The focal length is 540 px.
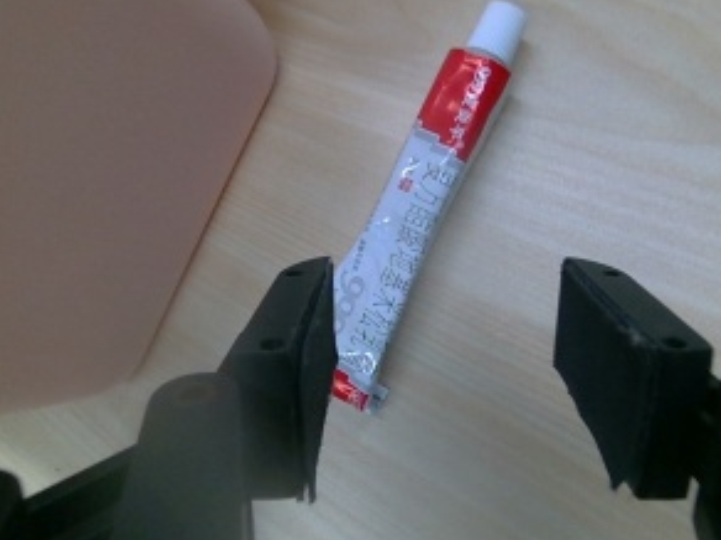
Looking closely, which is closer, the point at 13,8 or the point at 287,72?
the point at 13,8

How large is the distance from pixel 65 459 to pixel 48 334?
83mm

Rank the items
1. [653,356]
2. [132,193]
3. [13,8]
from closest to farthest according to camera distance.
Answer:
1. [653,356]
2. [13,8]
3. [132,193]

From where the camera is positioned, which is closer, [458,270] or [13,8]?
[13,8]

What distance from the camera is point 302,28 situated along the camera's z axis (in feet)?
0.626

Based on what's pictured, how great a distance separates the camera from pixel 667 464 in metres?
0.070

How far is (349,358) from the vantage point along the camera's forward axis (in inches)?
6.38

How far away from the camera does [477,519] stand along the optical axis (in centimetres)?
16.0

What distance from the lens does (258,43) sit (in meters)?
0.175

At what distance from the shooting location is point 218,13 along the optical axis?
15.4 cm

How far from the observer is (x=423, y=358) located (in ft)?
0.554

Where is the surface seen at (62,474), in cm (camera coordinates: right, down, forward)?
(-11.2, 7.7, 21.1)

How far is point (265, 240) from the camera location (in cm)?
19.0

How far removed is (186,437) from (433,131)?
116 mm

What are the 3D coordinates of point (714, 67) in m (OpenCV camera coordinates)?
(0.102, -0.058, 0.146)

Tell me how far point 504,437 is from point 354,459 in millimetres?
49

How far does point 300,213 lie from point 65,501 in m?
0.134
